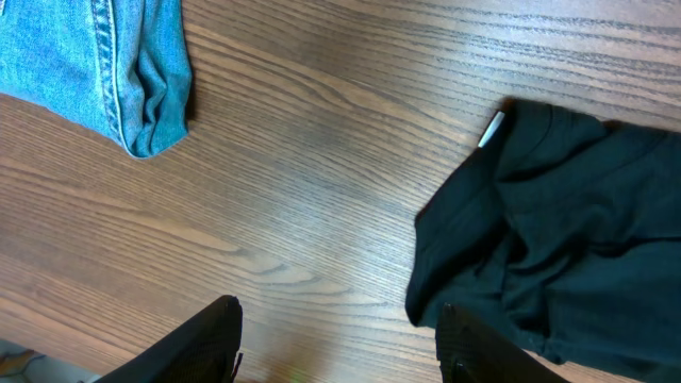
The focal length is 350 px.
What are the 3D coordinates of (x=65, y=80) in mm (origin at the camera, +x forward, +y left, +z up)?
(218, 176, 72)

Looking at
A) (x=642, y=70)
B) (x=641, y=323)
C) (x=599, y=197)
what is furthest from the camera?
(x=641, y=323)

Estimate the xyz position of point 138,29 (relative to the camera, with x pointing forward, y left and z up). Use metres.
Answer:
(0.210, 0.125, 0.101)

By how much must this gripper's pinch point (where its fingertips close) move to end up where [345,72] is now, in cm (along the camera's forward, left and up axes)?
(12.9, -0.3, 11.2)

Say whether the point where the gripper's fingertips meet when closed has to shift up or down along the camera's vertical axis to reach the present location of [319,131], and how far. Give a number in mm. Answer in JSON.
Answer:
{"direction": "up", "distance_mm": 77}

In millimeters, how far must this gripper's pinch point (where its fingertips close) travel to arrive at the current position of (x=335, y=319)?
235

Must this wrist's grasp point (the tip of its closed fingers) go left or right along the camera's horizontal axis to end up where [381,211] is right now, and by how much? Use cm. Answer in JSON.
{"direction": "right", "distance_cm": 3.1}

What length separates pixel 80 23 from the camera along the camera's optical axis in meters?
0.202

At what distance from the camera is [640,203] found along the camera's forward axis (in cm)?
21.9

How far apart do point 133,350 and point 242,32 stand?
0.365 meters

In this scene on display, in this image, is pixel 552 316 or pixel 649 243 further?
pixel 552 316

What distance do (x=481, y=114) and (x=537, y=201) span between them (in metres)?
0.070

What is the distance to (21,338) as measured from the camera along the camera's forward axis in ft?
1.338

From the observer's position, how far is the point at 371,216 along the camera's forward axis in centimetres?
26.5

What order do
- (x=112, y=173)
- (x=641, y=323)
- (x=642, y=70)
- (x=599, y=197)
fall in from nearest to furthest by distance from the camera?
(x=642, y=70), (x=599, y=197), (x=641, y=323), (x=112, y=173)

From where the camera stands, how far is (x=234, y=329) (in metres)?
0.093

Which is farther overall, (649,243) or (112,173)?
(112,173)

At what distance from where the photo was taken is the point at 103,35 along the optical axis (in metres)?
0.204

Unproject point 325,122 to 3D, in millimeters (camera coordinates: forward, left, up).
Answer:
(241, 12, 48)

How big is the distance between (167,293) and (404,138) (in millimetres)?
272

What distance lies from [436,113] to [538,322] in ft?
0.600

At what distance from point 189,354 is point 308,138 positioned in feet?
0.639

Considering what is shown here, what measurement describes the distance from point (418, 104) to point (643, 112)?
5.25 inches

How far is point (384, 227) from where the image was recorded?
10.52 inches

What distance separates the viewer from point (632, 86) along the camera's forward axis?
0.662ft

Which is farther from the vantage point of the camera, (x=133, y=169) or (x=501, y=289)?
(x=133, y=169)

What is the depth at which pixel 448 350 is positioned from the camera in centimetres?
8.7
